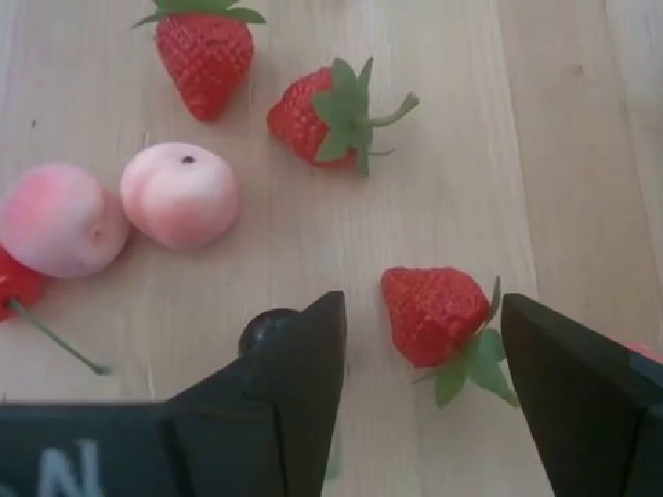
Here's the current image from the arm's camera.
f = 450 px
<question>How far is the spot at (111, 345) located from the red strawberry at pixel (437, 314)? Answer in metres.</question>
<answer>~0.105 m</answer>
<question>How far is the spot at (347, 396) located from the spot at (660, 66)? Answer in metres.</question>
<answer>~0.188 m</answer>
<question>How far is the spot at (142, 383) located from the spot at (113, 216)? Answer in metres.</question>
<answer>~0.054 m</answer>
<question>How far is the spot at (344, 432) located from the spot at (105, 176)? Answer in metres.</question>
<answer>~0.120 m</answer>
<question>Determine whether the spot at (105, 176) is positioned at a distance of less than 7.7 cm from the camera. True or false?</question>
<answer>False.</answer>
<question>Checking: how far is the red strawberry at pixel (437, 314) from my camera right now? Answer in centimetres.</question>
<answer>12.8 cm or so.</answer>
